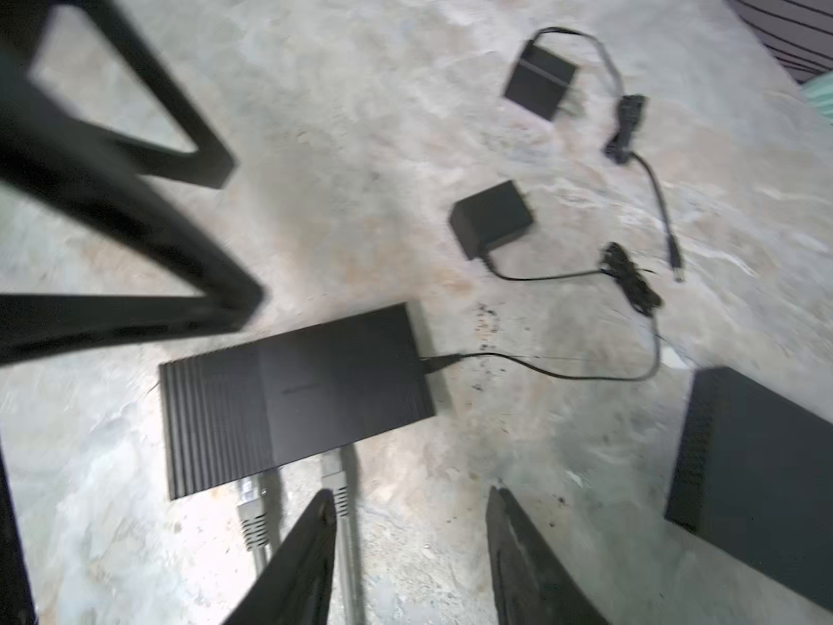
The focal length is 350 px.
the wider dark-grey box seen at (x=784, y=487) left/right of gripper: Right
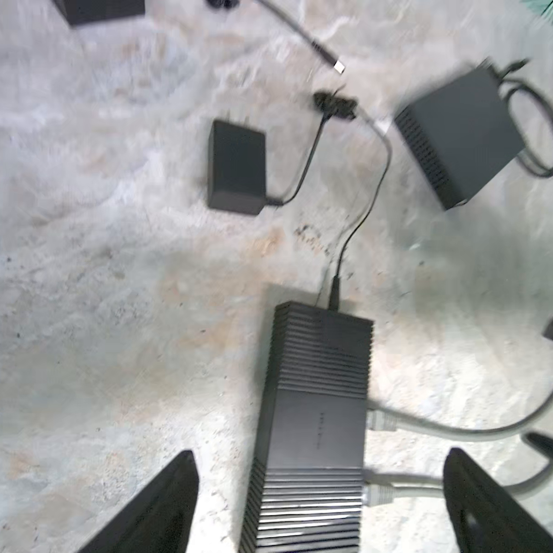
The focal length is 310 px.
the thin black lead seen at (x=366, y=217) left/right of gripper: Right
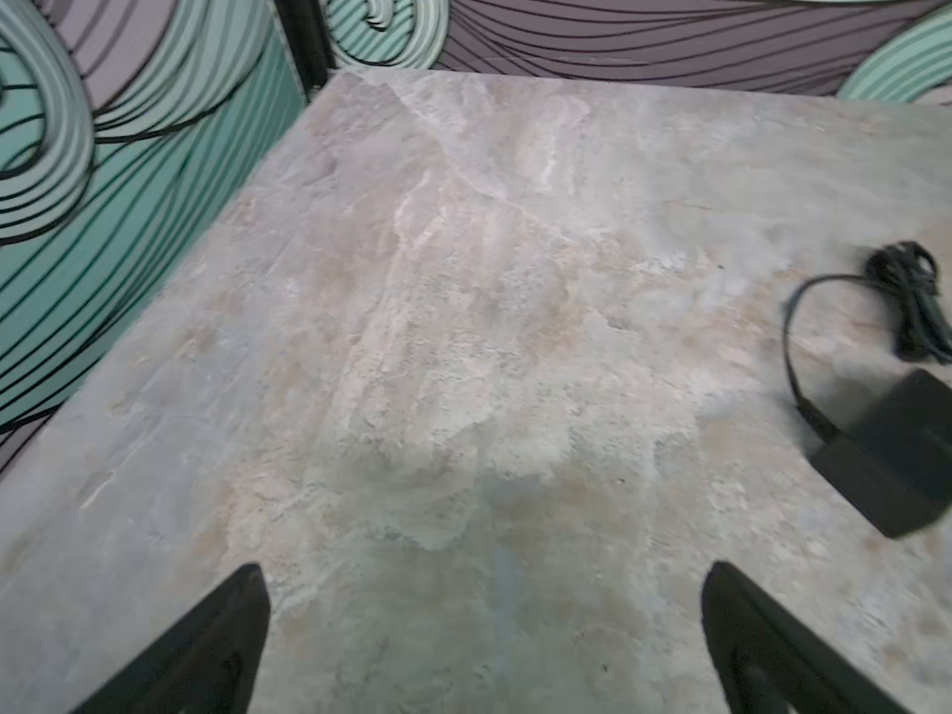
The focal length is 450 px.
the small black adapter seen at (x=909, y=452) left/right of gripper: Right
